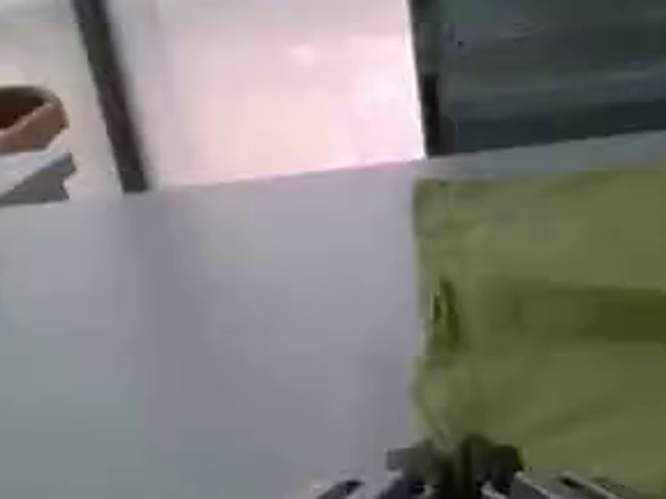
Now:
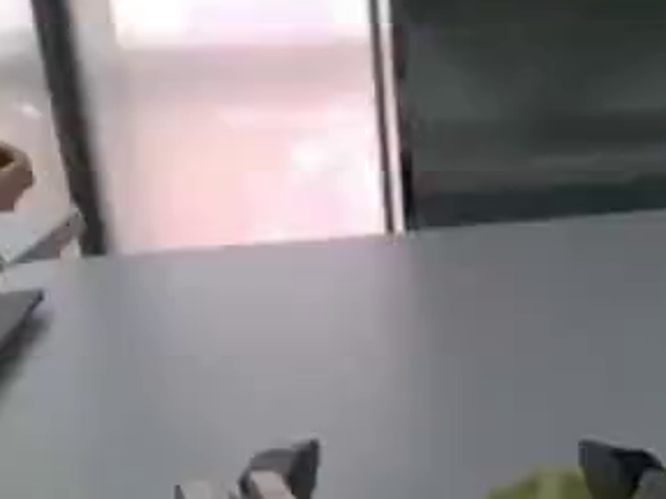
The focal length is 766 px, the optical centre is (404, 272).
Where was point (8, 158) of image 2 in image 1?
[39, 101]
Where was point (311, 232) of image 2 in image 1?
[354, 166]
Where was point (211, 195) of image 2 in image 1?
[251, 131]
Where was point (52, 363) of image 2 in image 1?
out of view
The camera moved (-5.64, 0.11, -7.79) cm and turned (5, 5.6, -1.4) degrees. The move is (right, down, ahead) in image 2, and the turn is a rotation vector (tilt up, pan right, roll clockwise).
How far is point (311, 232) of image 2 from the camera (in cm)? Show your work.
Match in image 1: (354, 166)
Lens distortion: small
With the camera's turn undone = (354, 166) rotated by (-5, -5.6, 1.4) degrees = (281, 231)
Parallax in x = 281 - 311 = -30 px
Pixels from centre = 281 - 404 = -123 px
Depth = (focal length * move right - pixels from centre * move ahead) / parallax = (766 * (-5.64) - (-123) * (-7.79)) / (-30) = (-4320.24 - 958.17) / (-30) = -5278.41 / (-30) = 175.9 cm
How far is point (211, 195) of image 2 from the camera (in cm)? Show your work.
Match in image 1: (251, 131)
Lens distortion: small
With the camera's turn undone = (251, 131) rotated by (-5, -5.6, 1.4) degrees = (177, 192)
Parallax in x = 177 - 211 = -34 px
Pixels from centre = 177 - 404 = -227 px
Depth = (focal length * move right - pixels from centre * move ahead) / parallax = (766 * (-5.64) - (-227) * (-7.79)) / (-34) = (-4320.24 - 1768.33) / (-34) = -6088.57 / (-34) = 179.1 cm
